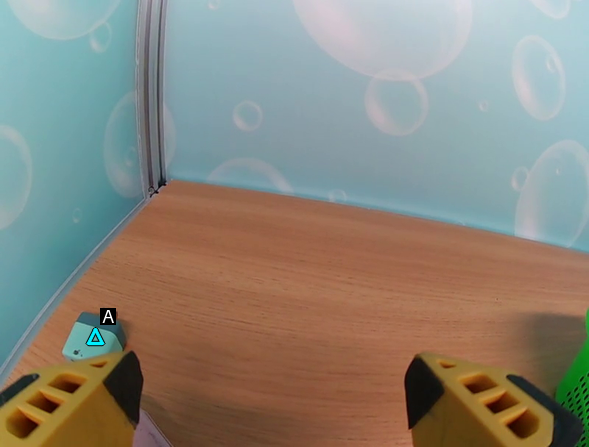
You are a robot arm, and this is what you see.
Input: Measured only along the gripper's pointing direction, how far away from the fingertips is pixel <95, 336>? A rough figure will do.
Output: about 0.08 m
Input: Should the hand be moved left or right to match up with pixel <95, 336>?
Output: left
